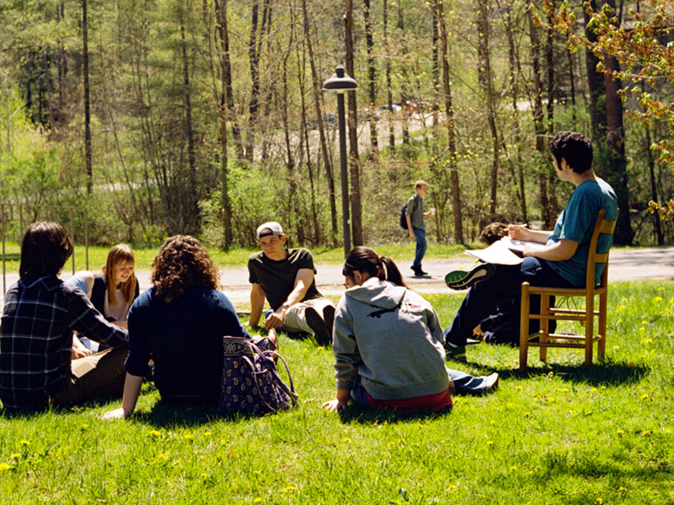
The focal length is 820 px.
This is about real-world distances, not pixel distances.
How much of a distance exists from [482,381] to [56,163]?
1068 inches

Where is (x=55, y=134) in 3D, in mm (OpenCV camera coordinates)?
(-13865, -5836, 40069)

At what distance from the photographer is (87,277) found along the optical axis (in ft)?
21.1

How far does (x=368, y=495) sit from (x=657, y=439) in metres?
1.80

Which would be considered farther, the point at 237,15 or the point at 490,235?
the point at 237,15

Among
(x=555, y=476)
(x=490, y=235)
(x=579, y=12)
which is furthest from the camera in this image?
(x=579, y=12)

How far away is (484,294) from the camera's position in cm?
648

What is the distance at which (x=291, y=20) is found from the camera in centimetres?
2847

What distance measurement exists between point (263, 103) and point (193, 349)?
950 inches

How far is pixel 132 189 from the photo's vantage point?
1219 inches

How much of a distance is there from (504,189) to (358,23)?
13497 millimetres

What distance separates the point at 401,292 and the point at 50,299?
222 cm

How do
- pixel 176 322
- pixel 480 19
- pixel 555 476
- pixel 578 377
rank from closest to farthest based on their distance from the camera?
pixel 555 476, pixel 176 322, pixel 578 377, pixel 480 19

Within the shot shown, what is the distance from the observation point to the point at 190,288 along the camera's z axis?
5133mm

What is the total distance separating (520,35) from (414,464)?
2264 centimetres

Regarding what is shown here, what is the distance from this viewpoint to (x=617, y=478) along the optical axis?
13.2 ft

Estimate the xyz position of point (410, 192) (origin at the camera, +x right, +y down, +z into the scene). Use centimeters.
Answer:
(271, -222, 3009)

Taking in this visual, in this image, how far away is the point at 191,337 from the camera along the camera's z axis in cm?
511

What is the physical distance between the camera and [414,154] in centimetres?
3039

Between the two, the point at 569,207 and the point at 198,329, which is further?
the point at 569,207

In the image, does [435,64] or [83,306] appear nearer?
[83,306]

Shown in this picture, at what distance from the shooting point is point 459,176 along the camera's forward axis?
2616 centimetres

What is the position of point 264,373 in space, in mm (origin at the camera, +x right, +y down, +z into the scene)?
(-462, 774, 5223)
